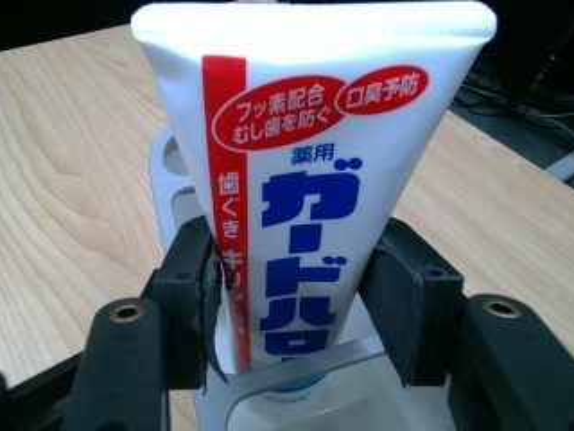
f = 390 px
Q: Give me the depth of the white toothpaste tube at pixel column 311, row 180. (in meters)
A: Approximately 0.069 meters.
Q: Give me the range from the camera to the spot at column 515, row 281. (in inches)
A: The camera is 11.1 inches from the spot at column 515, row 281.
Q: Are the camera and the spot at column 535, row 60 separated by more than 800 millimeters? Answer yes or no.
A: Yes
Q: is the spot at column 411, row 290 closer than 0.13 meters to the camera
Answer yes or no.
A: Yes
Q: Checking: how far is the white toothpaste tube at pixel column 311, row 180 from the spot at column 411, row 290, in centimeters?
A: ~2.9 centimeters
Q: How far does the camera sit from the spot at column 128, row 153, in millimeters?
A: 316 millimeters.
